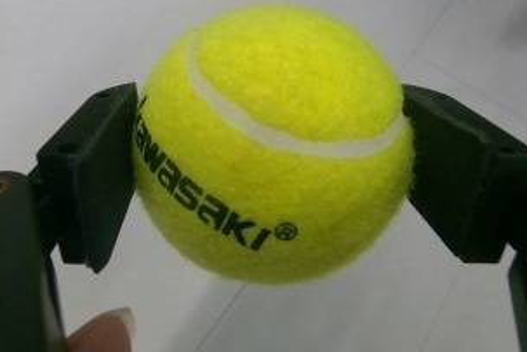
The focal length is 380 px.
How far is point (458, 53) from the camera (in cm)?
28.3
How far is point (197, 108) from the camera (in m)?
0.082
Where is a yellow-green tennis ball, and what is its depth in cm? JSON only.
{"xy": [273, 135], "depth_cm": 7.9}
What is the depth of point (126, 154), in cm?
9.9
